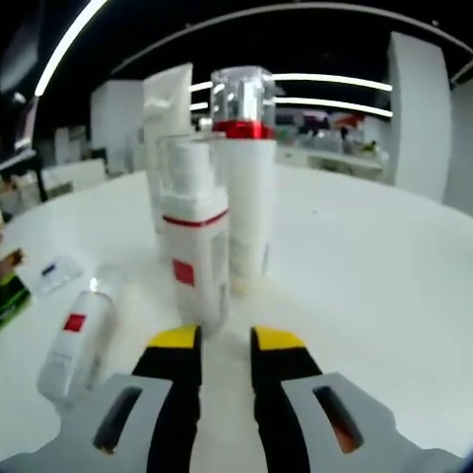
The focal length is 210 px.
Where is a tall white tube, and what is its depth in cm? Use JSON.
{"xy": [243, 91], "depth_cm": 10.3}
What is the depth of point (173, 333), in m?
0.092
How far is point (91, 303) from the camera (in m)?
0.116
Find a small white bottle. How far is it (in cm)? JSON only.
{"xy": [193, 187], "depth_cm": 8.9}
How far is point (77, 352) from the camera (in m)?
0.081
